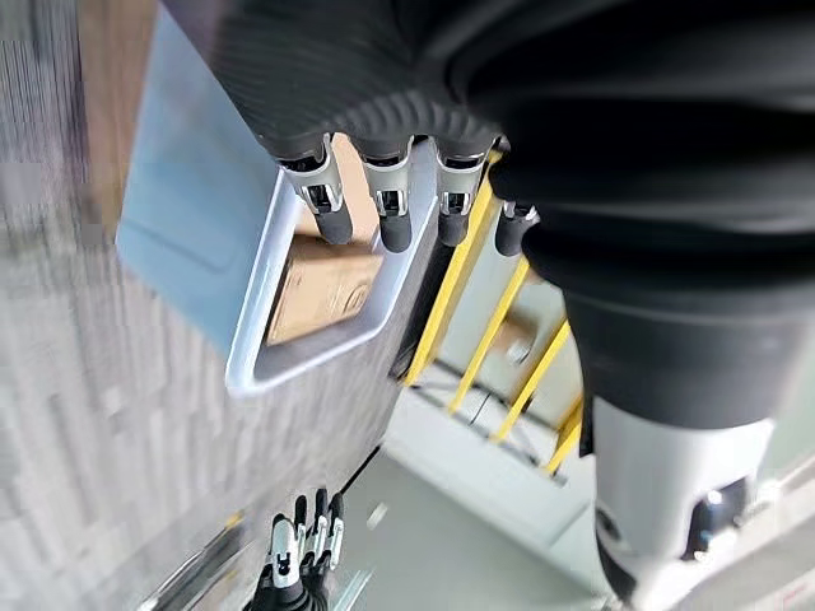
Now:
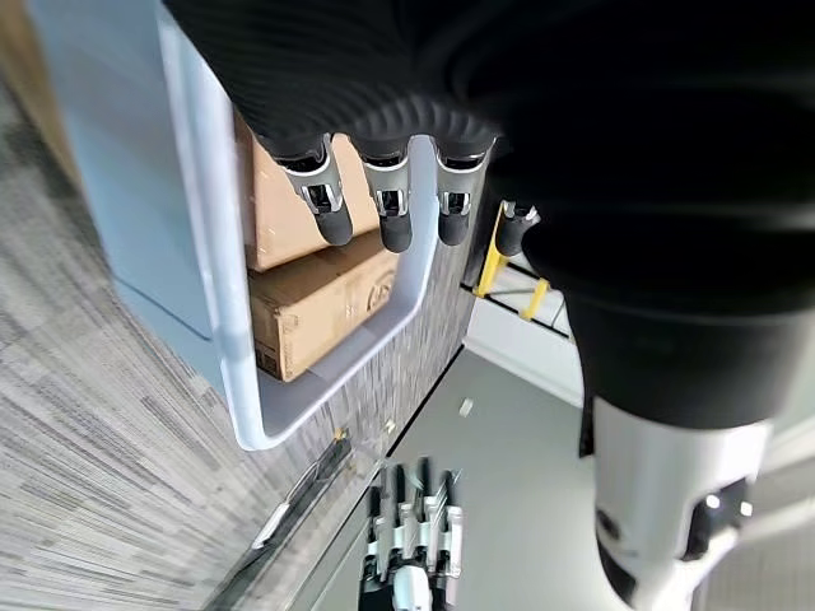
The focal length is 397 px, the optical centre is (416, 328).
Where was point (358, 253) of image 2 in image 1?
[352, 251]
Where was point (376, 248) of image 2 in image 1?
[366, 251]
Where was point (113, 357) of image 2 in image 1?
[45, 334]
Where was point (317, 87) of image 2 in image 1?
on the gripper
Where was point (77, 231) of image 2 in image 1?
[73, 191]
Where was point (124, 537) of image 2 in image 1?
out of view
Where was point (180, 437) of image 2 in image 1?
[70, 461]
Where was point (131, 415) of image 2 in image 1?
[31, 414]
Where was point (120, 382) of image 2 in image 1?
[38, 367]
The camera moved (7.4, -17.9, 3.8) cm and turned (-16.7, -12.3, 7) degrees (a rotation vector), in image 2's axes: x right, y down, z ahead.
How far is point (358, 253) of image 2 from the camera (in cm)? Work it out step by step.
In image 1: (352, 251)
Lens distortion: small
Without the rotation = (352, 251) rotated by (16.7, 12.3, -7) degrees = (419, 126)
Disparity in y = 126 - 253 = -127 px
Pixels from centre = 126 - 328 = -202 px
Depth = (focal length * move down - pixels from centre * move ahead) / disparity = (397 * (-17.9) - (-202) * 3.8) / (-127) = (-7106.3 - (-767.6)) / (-127) = -6338.7 / (-127) = 49.9 cm
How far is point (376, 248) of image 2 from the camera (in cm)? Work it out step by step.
In image 1: (366, 251)
Lens distortion: small
Without the rotation = (366, 251) rotated by (16.7, 12.3, -7) degrees = (434, 123)
Disparity in y = 123 - 248 = -125 px
Pixels from centre = 123 - 328 = -205 px
Depth = (focal length * move down - pixels from centre * move ahead) / disparity = (397 * (-17.9) - (-205) * 3.8) / (-125) = (-7106.3 - (-779)) / (-125) = -6327.3 / (-125) = 50.6 cm
